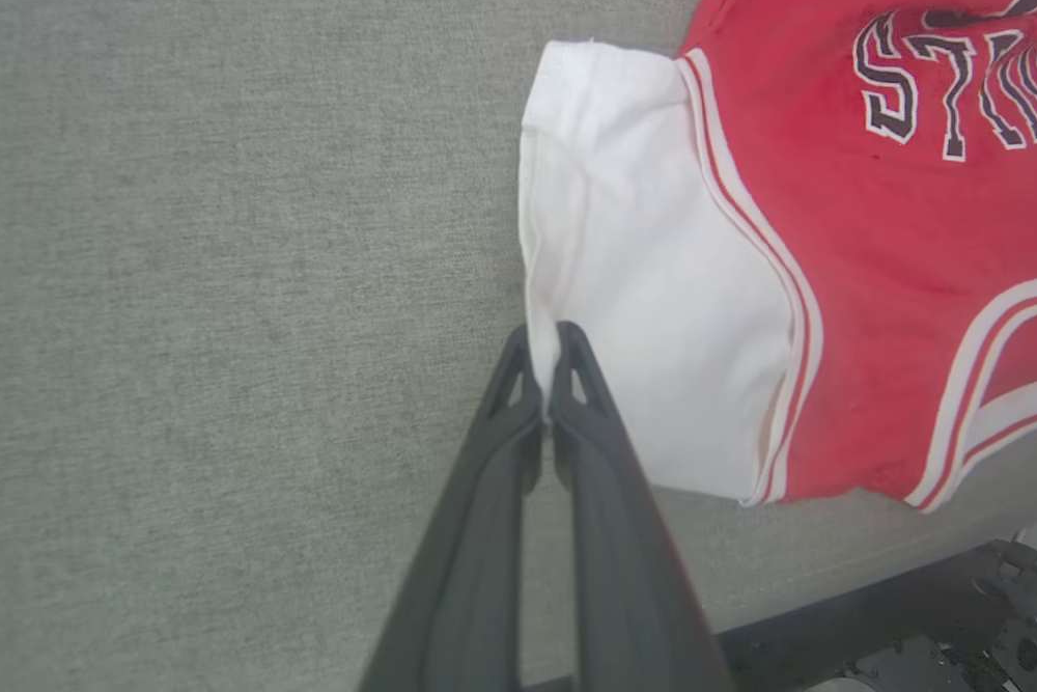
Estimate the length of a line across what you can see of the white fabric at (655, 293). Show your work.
Real size ≈ 15.2 cm
Opposite edges: (655, 55), (655, 482)
Apparent size = 482 - 55 = 427 px
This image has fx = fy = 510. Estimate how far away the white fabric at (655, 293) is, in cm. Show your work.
Depth = focal length × real size / apparent size = 510 × 15.2 / 427 = 18.2 cm
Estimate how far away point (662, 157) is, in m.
0.18
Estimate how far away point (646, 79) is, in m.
0.18
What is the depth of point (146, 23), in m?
0.17
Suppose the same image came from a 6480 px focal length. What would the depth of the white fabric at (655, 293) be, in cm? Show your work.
Depth = focal length × real size / apparent size = 6480 × 15.2 / 427 = 230.7 cm
